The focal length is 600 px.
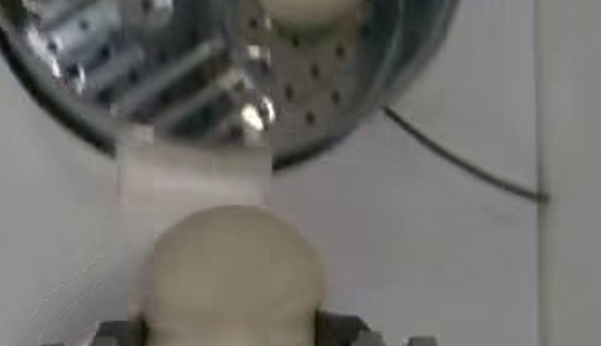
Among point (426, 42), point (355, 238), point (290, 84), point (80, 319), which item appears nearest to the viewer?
point (426, 42)

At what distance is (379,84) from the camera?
38.6 centimetres

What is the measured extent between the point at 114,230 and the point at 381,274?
0.24 meters

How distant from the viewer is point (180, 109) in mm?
381

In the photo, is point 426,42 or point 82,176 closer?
point 426,42

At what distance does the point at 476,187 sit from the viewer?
1.983 feet

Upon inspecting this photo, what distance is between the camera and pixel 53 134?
496 millimetres

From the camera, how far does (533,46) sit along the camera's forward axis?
649 mm

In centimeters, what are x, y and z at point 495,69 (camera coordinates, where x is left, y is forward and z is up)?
(-19.1, 63.4, 10.2)

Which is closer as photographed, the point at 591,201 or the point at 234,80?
the point at 234,80

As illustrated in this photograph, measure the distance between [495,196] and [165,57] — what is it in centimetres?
36.6

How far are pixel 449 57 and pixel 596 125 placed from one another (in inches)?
5.76

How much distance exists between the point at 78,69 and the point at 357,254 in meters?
0.30

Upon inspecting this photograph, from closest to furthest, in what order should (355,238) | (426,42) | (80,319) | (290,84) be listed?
(426,42) → (290,84) → (80,319) → (355,238)

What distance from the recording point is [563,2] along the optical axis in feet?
2.12

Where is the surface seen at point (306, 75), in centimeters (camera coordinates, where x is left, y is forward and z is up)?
(-0.3, 41.2, 6.6)

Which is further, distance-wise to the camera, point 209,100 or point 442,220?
point 442,220

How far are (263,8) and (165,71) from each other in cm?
7.9

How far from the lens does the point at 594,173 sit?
0.59 m

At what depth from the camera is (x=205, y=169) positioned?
1.055 feet

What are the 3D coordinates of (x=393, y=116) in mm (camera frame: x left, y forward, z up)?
(-87, 595, 53)

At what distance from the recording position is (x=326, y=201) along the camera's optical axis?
0.56 m

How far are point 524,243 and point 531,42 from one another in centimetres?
20.6
